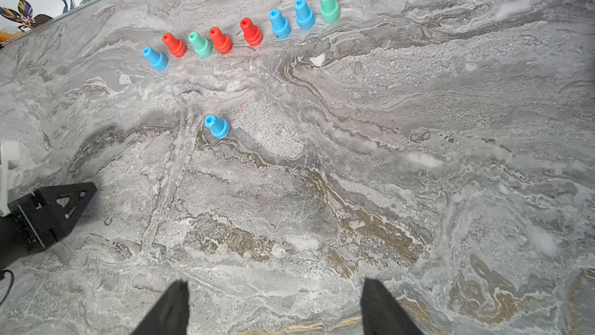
- Give me the range from the camera to the small blue plastic stamp at pixel 304,12. Roughly is fine. Answer in a sentence.
- The distance from the camera to the small blue plastic stamp at pixel 304,12 is 17 inches.
- Is my end effector aligned on the small blue plastic stamp at pixel 304,12 inside 0.78 inches?
- nope
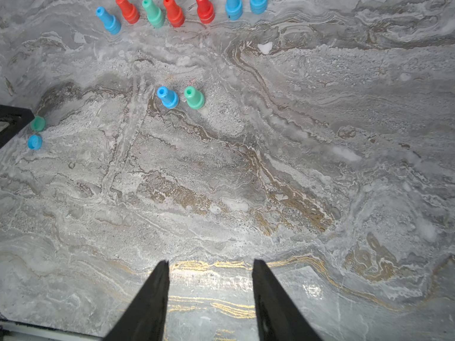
- Give me the range from the camera to the blue cap at pixel 166,94. Roughly is fine. Answer in a sentence.
- The distance from the camera to the blue cap at pixel 166,94 is 11 inches.
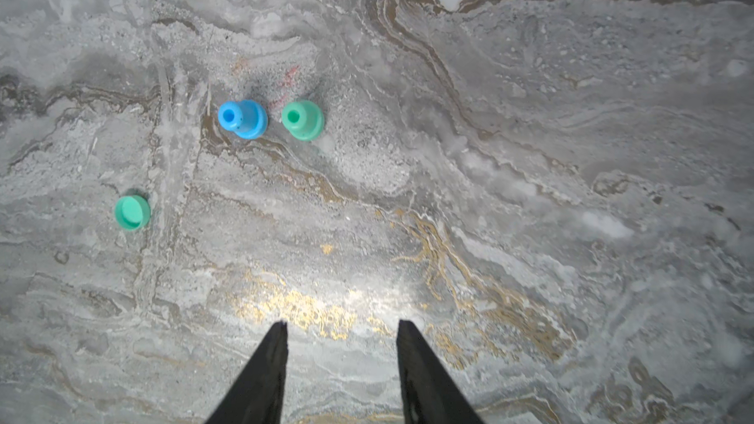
- Give me the range from the camera to the green cap at pixel 132,209. Roughly is fine. Answer in a sentence.
- The distance from the camera to the green cap at pixel 132,209 is 9 inches.
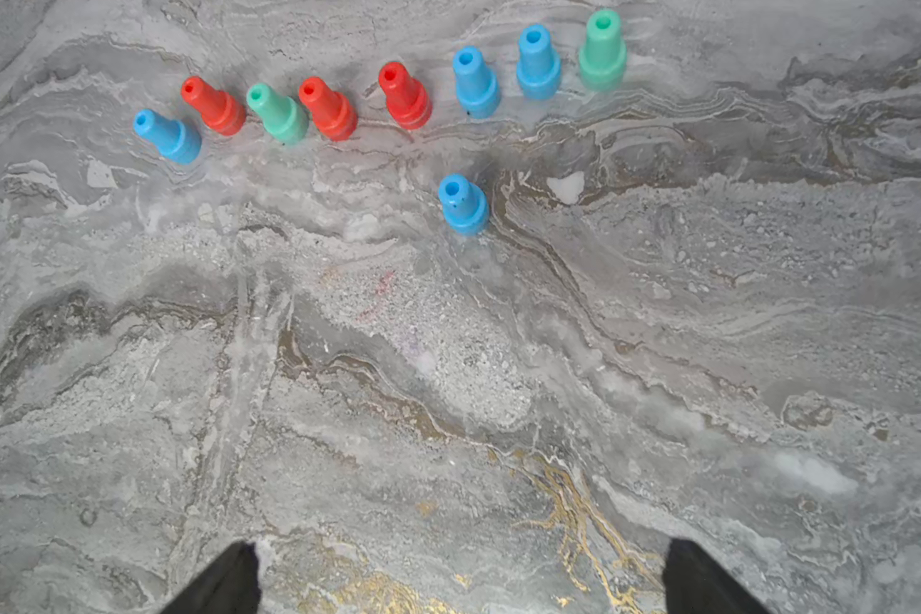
- Give me the range from the camera to the small blue plastic stamp at pixel 459,195. Roughly is fine. Answer in a sentence.
- The distance from the camera to the small blue plastic stamp at pixel 459,195 is 10 inches.
